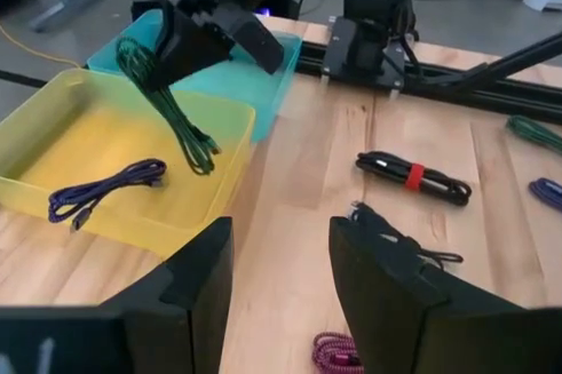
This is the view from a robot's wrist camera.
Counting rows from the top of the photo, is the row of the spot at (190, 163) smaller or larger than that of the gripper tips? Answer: smaller
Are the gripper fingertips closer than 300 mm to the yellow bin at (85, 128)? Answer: no
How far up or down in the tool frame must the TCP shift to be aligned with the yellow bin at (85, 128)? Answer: down 57 mm
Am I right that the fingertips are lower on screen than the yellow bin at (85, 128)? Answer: yes
